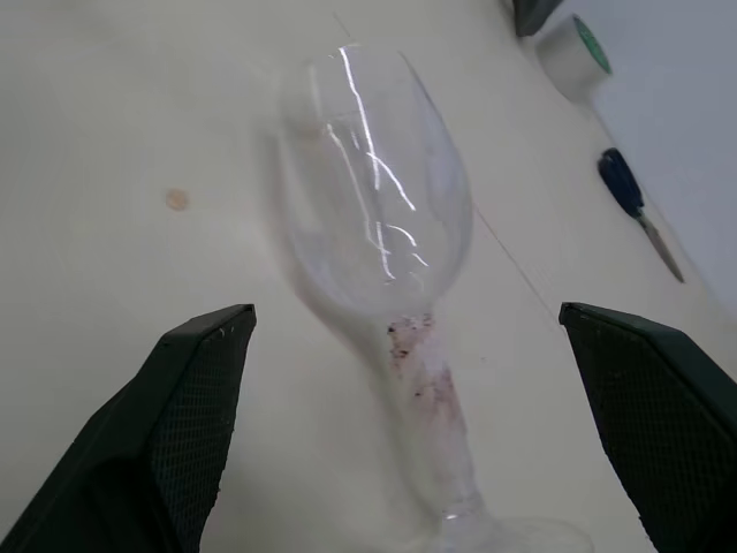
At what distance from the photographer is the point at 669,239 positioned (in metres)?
0.66

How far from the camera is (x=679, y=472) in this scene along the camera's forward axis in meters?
0.07

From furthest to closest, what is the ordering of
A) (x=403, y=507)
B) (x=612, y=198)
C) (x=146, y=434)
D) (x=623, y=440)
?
(x=612, y=198) → (x=403, y=507) → (x=623, y=440) → (x=146, y=434)

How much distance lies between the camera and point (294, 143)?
0.697ft

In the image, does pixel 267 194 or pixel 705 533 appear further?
pixel 267 194

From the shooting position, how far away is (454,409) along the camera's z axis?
18.4cm

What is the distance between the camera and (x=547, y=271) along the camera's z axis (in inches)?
13.47

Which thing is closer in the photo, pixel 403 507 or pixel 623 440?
pixel 623 440

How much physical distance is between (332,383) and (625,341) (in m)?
0.12

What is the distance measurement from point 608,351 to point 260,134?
0.17 meters

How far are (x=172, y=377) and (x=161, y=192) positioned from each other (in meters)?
0.12

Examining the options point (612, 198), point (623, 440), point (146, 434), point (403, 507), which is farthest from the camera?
point (612, 198)

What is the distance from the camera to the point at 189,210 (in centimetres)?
17.1

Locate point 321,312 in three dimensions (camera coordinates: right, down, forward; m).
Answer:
(-0.017, 0.015, 0.185)

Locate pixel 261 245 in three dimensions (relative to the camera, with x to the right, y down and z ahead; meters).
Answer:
(-0.041, -0.012, 0.184)

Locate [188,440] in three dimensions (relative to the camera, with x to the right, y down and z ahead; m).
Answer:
(-0.026, 0.024, 0.067)

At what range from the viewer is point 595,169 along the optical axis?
0.56 m

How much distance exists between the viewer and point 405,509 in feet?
0.56

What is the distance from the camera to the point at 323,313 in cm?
18.5

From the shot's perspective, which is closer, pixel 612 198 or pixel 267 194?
pixel 267 194

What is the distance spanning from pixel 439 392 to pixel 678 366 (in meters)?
0.12

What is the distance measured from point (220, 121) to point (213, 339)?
149 millimetres
